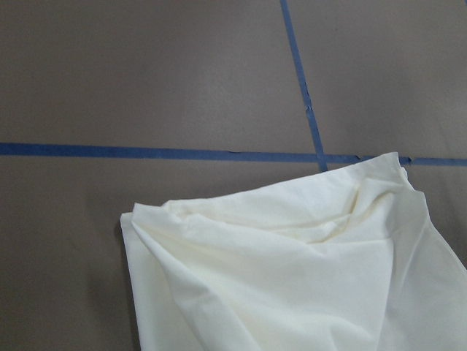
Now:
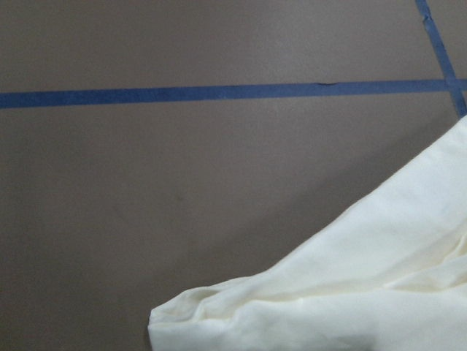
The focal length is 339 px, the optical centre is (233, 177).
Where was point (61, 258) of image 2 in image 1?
[24, 276]
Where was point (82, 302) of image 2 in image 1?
[39, 310]
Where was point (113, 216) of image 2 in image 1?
[67, 245]
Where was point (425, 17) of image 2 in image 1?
[308, 107]
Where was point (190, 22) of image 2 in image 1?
[136, 96]
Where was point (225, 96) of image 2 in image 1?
[160, 156]
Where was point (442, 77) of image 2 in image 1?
[314, 152]
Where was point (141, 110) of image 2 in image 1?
[94, 163]
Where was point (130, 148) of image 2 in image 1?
[84, 192]
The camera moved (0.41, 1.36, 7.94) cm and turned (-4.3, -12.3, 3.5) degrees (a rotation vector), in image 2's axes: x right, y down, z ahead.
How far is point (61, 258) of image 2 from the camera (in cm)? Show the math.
Match in image 1: (24, 276)
Lens distortion: small
Without the rotation = (24, 276) rotated by (4.3, 12.3, -3.5) degrees = (121, 250)
Disparity in x = 121 - 61 = 60 px
Pixels from centre = 121 - 233 = -112 px
Depth = (focal length * move right - pixels from centre * move ahead) / disparity = (339 * 0.41 - (-112) * 7.94) / 60 = (138.99 - (-889.28)) / 60 = 1028.27 / 60 = 17.1 cm
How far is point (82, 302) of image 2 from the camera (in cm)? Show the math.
Match in image 1: (39, 310)
Lens distortion: small
Without the rotation = (39, 310) rotated by (4.3, 12.3, -3.5) degrees = (136, 279)
Disparity in x = 136 - 82 = 54 px
Pixels from centre = 136 - 233 = -97 px
Depth = (focal length * move right - pixels from centre * move ahead) / disparity = (339 * 0.41 - (-97) * 7.94) / 54 = (138.99 - (-770.18)) / 54 = 909.17 / 54 = 16.8 cm
